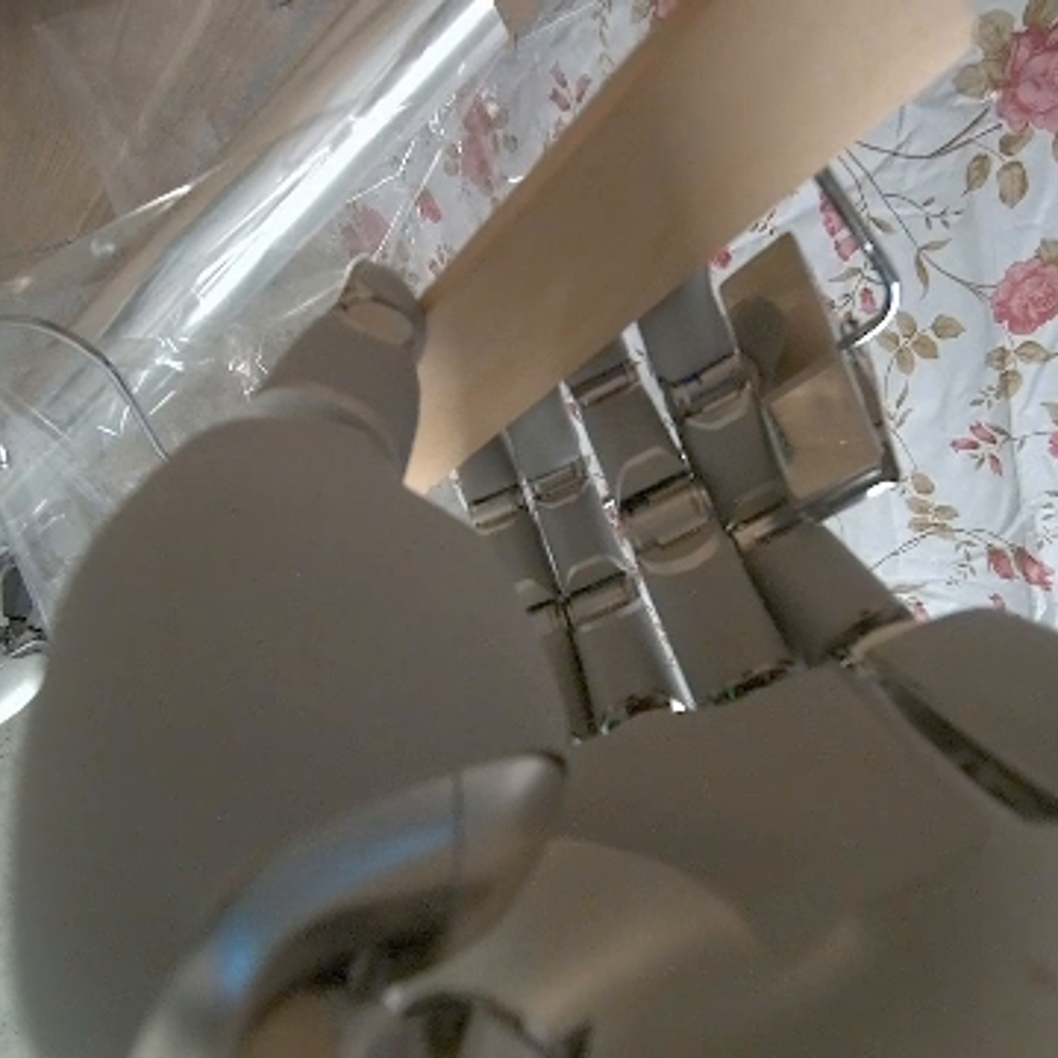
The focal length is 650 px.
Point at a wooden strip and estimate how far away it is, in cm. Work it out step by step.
Position in the image: (653, 218)
Edge pixels: (583, 113), (706, 263)
Size in pixels = √((706 - 583)² + (263 - 113)²) = 194 px
Actual size ≈ 3.0 cm
Depth = focal length × actual size / size in pixels = 650 × 3.0 / 194 = 10.1 cm
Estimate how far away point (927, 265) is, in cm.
52.6
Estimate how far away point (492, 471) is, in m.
0.143
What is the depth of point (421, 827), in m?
0.048
